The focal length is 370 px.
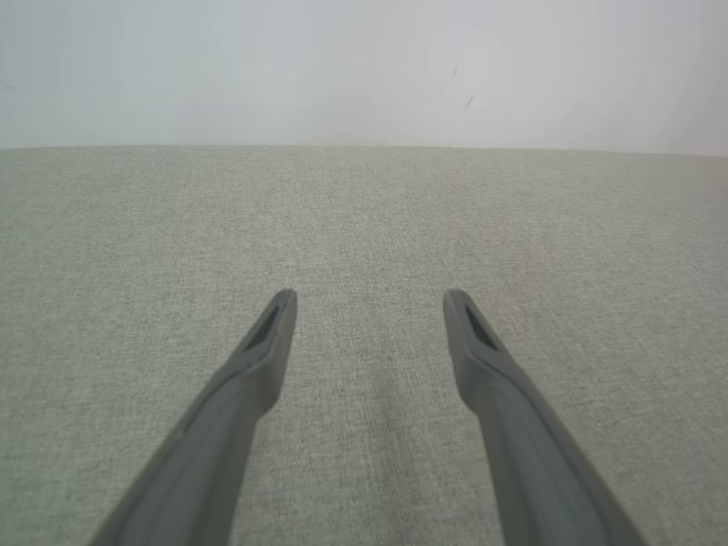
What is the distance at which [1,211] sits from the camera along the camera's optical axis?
0.694 feet

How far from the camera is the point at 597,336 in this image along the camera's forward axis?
0.174 m

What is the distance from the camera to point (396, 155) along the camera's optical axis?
325 millimetres

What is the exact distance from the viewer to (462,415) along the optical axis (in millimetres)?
141

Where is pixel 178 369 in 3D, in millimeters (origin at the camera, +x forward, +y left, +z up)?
(143, 71, -37)

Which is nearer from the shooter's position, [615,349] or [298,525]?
[298,525]

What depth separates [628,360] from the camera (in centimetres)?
16.6

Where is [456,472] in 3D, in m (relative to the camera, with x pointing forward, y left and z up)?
(0.127, -0.031, -0.068)

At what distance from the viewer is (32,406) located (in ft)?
0.421

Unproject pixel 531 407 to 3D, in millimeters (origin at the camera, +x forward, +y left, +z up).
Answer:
(68, -30, -24)

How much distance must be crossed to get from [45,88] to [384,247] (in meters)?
0.445

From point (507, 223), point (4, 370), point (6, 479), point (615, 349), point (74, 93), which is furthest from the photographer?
point (74, 93)

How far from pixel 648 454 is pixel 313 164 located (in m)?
0.260

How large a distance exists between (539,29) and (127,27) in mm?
482

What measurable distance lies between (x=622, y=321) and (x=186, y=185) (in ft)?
0.876

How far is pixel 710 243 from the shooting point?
0.821 feet

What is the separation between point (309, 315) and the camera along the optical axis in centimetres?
16.7

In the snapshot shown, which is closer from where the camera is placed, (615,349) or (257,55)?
(615,349)

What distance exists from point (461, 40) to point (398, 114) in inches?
4.55

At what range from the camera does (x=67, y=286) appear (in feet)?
0.555

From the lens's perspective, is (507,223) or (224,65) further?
(224,65)

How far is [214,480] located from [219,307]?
0.375 feet

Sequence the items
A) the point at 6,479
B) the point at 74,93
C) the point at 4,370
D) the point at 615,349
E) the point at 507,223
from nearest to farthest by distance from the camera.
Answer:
the point at 6,479 < the point at 4,370 < the point at 615,349 < the point at 507,223 < the point at 74,93
